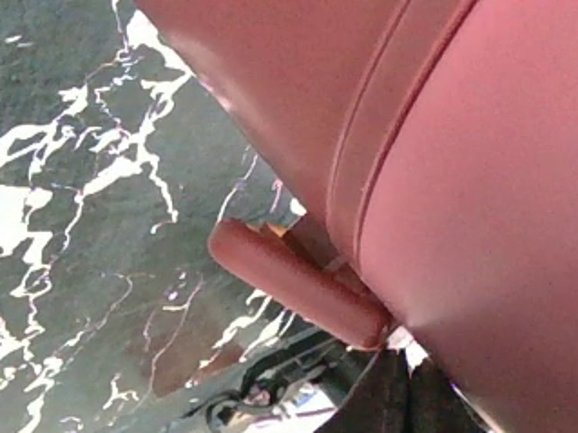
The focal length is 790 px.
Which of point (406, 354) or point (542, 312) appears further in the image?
point (406, 354)

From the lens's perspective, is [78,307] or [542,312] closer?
[542,312]

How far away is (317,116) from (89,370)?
10.49 inches

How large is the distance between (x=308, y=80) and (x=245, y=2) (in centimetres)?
1.5

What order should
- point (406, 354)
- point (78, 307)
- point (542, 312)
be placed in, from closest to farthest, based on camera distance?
point (542, 312)
point (406, 354)
point (78, 307)

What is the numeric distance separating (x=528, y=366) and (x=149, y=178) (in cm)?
18.5

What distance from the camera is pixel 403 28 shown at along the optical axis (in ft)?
0.285

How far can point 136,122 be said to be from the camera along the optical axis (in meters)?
0.237

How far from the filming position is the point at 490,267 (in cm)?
9.1

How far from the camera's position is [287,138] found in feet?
0.367

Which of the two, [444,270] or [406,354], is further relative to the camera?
[406,354]

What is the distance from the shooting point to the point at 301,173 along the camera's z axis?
0.113 metres

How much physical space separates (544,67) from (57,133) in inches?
6.56

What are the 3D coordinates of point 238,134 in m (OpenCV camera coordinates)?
(-0.016, -0.028, 0.276)

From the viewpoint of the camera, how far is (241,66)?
11.4 cm

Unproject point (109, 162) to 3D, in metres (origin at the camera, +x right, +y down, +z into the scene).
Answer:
(-0.051, -0.016, 0.243)

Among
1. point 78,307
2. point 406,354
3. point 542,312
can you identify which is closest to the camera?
point 542,312

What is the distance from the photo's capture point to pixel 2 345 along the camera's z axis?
0.283 meters

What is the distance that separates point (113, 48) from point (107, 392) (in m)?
0.208

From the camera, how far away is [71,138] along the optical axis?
22.5 cm

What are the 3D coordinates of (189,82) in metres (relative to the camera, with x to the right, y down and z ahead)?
(-0.027, -0.039, 0.237)

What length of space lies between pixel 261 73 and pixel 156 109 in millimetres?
133

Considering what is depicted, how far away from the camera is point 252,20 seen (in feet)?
0.352
